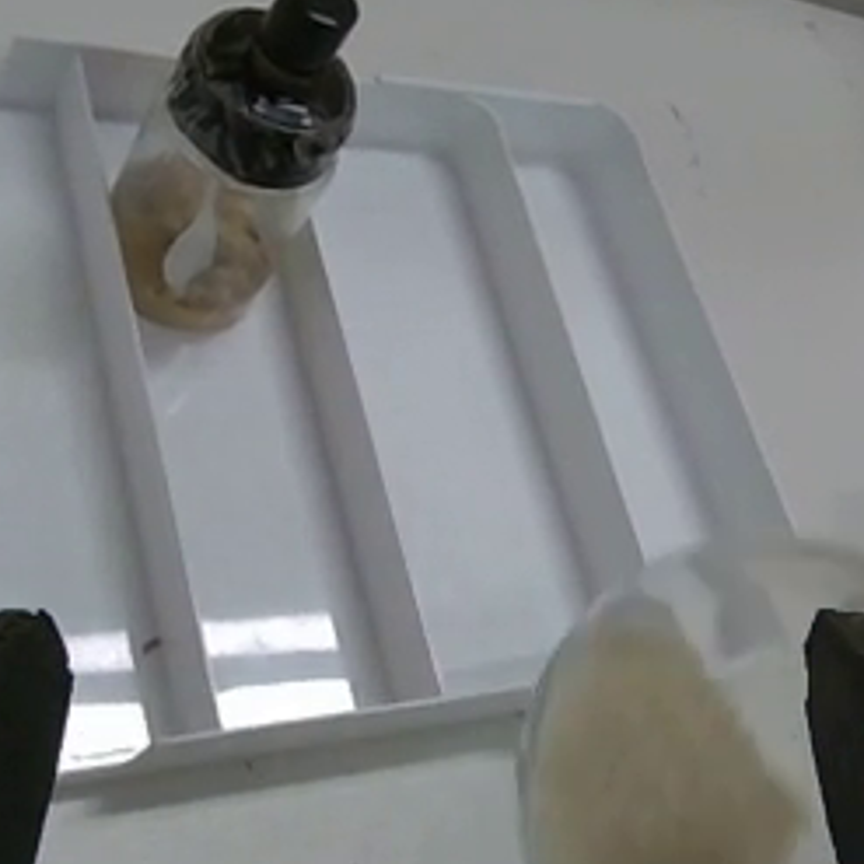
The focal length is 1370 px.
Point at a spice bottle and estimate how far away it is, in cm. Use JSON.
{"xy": [232, 162], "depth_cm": 43.3}
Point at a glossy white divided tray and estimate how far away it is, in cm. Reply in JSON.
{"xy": [316, 522], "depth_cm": 49.9}
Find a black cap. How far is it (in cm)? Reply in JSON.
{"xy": [309, 22], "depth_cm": 41.2}
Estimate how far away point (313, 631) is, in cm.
47.9
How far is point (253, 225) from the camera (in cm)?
45.9
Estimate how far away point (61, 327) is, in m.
0.48
